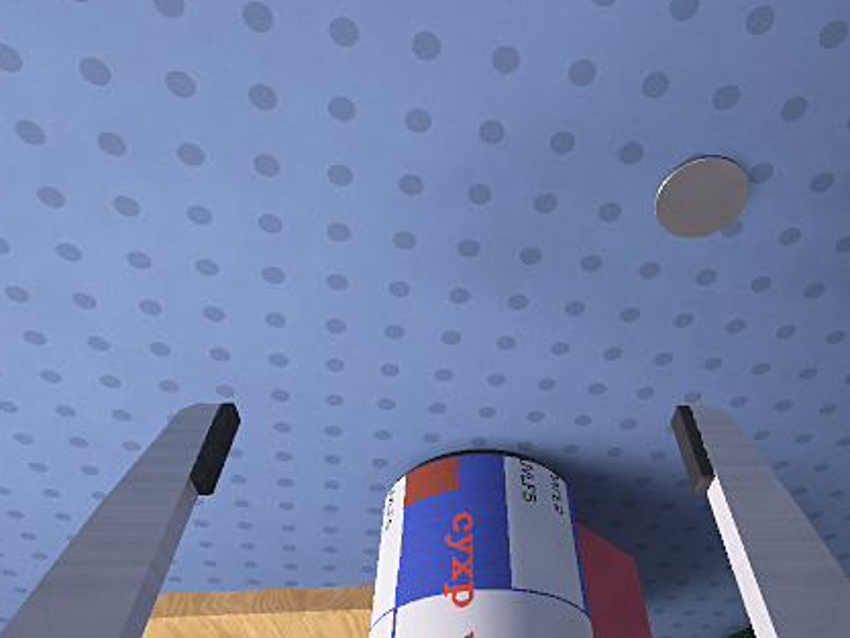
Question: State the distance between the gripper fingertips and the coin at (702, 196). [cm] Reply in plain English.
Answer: The straight-line distance between the gripper tips and the coin at (702, 196) is 8 centimeters.

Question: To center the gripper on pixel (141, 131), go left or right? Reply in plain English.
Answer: In the photo, pixel (141, 131) is found to the left of the gripper.

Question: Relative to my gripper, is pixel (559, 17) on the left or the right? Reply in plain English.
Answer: With respect to the fingers, pixel (559, 17) is located on the right.

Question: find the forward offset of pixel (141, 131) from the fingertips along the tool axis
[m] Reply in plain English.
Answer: In the gripper's forward direction, the gap from the tips to pixel (141, 131) measures 0.06 meters.

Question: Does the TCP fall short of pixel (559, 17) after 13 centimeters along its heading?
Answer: no

